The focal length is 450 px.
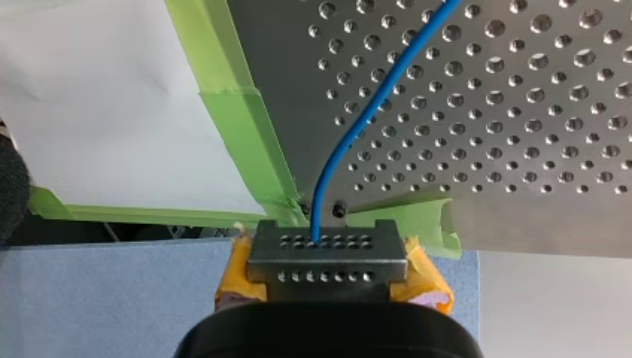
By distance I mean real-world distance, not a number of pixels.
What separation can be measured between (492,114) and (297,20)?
0.12m

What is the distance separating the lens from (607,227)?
0.30 meters

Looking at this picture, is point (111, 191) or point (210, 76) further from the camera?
point (111, 191)

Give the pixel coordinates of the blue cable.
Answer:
(371, 108)

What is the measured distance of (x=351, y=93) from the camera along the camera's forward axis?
0.884ft

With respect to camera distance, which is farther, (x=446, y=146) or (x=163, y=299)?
(x=163, y=299)

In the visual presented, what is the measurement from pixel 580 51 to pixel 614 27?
1.7 cm

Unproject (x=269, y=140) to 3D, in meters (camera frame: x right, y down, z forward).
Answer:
(-0.035, -0.036, 0.319)

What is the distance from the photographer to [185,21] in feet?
0.86

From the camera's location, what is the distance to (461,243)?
0.35 m

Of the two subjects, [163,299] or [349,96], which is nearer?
[349,96]

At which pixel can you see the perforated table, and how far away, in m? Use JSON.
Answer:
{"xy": [522, 112], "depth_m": 0.250}

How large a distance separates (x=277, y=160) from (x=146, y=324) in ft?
0.91

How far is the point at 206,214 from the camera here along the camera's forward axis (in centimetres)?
41.9

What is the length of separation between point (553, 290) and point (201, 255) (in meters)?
0.41

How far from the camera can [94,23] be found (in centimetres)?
28.6

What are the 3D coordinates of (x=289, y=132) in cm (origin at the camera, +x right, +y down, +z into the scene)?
(-1.9, -4.1, 30.7)

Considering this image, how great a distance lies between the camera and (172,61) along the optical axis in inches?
11.39

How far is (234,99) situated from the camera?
29.8 centimetres
